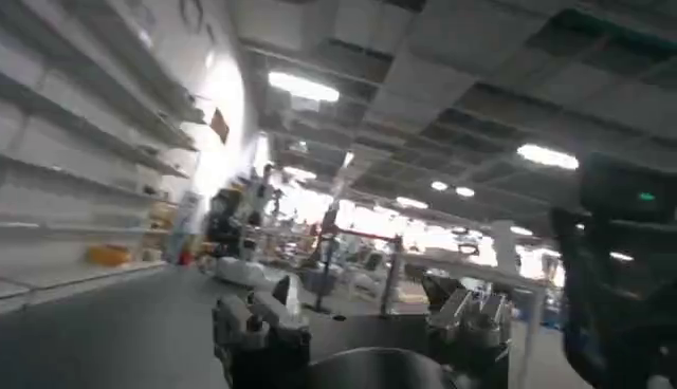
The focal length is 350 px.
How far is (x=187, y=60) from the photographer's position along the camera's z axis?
3.957 meters

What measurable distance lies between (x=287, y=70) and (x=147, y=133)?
12.397 ft

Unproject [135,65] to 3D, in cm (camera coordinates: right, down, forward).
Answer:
(-162.7, -107.2, 272.9)

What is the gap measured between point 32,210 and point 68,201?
0.311 metres

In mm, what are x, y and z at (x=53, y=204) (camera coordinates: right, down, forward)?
(-2008, 22, 2403)

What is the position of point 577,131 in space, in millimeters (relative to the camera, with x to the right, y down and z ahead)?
(3867, -1151, 5729)

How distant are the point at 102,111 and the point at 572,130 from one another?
6.431 meters

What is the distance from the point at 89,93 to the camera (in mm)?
2397

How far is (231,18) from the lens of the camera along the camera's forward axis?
5.026m

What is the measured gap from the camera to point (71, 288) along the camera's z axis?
2.415 metres

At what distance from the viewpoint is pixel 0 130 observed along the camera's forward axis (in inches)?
73.20

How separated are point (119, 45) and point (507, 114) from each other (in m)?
5.370

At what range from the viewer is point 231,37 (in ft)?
17.053

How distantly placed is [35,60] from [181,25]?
1.989 meters

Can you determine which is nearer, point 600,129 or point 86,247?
point 86,247

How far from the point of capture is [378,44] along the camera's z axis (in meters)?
5.108

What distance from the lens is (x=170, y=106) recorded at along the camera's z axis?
3548 mm

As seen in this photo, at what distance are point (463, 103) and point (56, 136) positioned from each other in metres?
5.277

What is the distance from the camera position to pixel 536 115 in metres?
5.717
